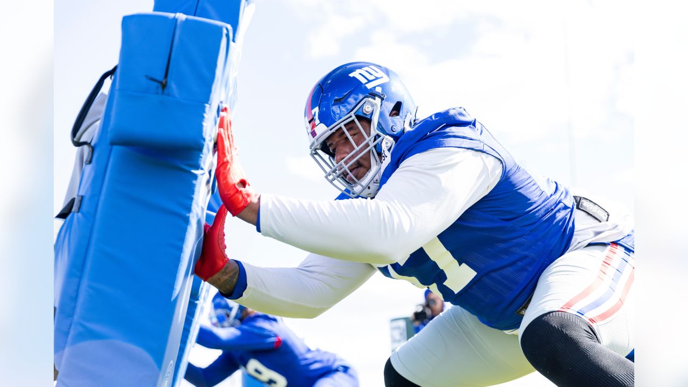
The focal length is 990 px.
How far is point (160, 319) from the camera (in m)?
2.10
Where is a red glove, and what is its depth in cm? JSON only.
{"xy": [230, 169], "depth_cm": 214.3}
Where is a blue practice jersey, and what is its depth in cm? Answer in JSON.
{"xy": [486, 228], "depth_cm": 228.5}
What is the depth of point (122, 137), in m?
2.03
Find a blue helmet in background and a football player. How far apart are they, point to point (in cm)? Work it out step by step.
Blue helmet in background: at (353, 106), depth ≈ 252.6 cm
Football player: at (440, 241), depth ≈ 232.3 cm
Offset across the image ≈ 39.1 cm
Depth offset = 252.6 - 232.3 = 20.3 cm
Distance = sqrt(offset across the image^2 + depth offset^2) = sqrt(39.1^2 + 20.3^2) = 44.1 cm
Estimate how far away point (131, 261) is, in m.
2.09
